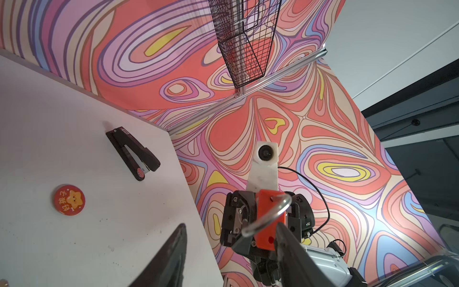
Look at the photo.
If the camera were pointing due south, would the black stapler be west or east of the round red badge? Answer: west
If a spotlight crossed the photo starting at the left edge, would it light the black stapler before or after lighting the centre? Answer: before
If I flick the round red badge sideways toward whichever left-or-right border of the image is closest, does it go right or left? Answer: left
